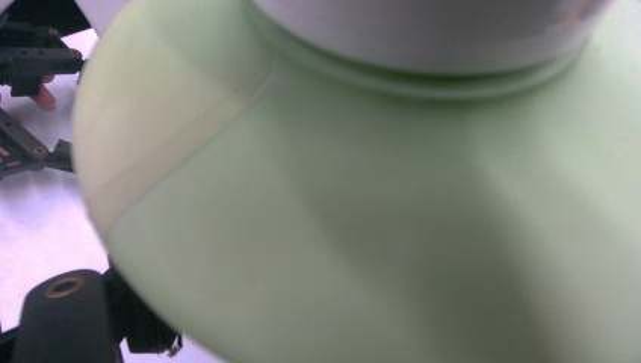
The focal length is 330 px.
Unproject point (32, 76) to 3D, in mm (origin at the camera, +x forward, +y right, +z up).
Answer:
(254, -224, 82)

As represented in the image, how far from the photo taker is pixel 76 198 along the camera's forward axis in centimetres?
24.7

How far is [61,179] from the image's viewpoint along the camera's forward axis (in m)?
0.256

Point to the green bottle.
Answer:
(378, 227)

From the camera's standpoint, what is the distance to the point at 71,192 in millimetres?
249

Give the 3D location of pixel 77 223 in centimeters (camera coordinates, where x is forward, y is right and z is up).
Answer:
(23.6, -17.5, -3.1)

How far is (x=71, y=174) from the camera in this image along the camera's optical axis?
259 millimetres

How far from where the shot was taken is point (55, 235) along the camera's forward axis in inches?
9.11

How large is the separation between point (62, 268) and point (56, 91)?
17.9 cm

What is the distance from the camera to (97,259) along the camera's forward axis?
22.2cm

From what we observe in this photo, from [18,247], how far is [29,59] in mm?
138

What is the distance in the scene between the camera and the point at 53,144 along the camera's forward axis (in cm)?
27.0

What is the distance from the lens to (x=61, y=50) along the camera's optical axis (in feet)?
0.866
